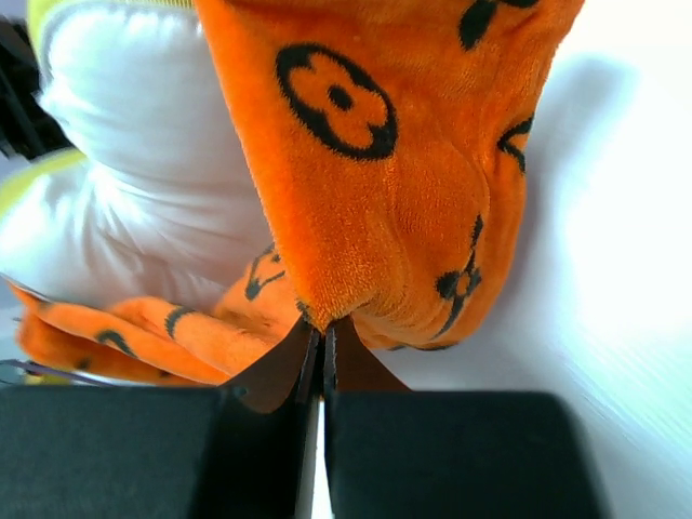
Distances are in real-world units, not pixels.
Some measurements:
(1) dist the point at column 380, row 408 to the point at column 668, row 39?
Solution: 0.278 metres
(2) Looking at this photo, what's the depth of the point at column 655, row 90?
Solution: 0.218 metres
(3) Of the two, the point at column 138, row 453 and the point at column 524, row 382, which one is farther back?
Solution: The point at column 524, row 382
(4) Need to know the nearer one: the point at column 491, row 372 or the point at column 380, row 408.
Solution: The point at column 380, row 408
